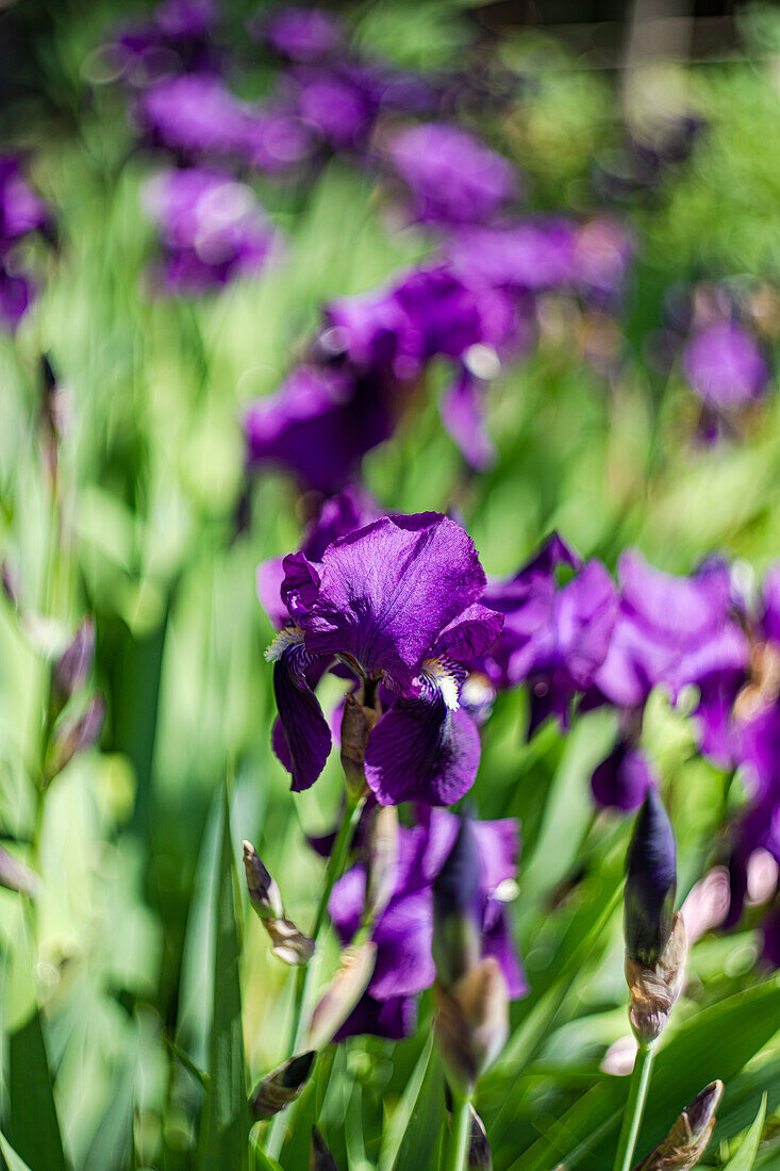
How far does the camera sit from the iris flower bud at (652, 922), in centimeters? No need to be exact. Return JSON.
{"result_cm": 41}
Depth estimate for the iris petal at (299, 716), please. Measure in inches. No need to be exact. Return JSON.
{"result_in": 17}
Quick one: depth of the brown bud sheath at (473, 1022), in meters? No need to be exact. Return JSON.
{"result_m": 0.38}
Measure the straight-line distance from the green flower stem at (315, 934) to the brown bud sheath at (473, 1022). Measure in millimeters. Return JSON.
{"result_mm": 75}
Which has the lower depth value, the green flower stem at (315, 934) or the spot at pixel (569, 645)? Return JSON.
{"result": "green flower stem at (315, 934)"}
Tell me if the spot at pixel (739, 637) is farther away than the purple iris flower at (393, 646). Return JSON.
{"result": true}
